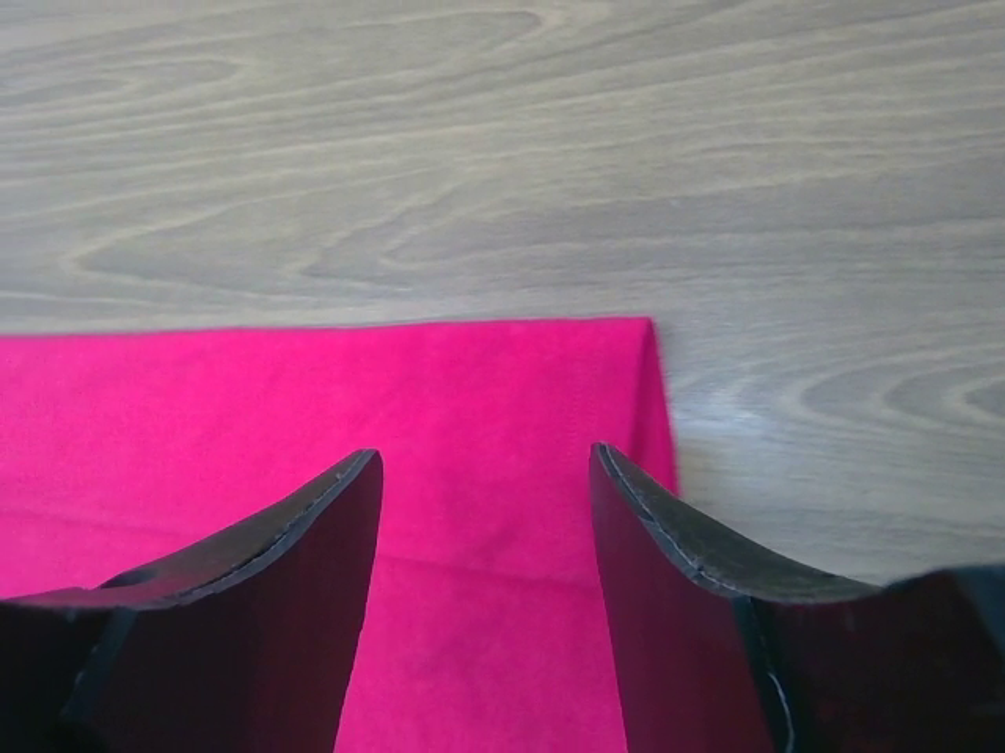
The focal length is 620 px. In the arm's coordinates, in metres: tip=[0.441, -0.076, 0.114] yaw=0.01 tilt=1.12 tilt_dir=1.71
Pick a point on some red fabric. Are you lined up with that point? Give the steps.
Red fabric: at (145, 443)
Going straight down, the gripper lands at: (548, 481)
Gap right in the image ≈ -0.181 m
Gap up in the image ≈ 0.020 m
Image right, in the arm's axes = (cos(yaw), sin(yaw)) = (cos(0.01), sin(0.01)) = (1.000, 0.010)
Image up, in the arm's axes = (-sin(yaw), cos(yaw)) = (-0.010, 1.000)
Move = gap right · image right + gap up · image up = -0.181 · (1.000, 0.010) + 0.020 · (-0.010, 1.000) = (-0.181, 0.018) m
Goal = tip + move = (0.441, -0.076) + (-0.181, 0.018) = (0.260, -0.058) m
Length of the move = √((-0.181)² + 0.018²) = 0.182 m
Lined up (within 0.02 m)? 0.182 ≥ 0.02, so no
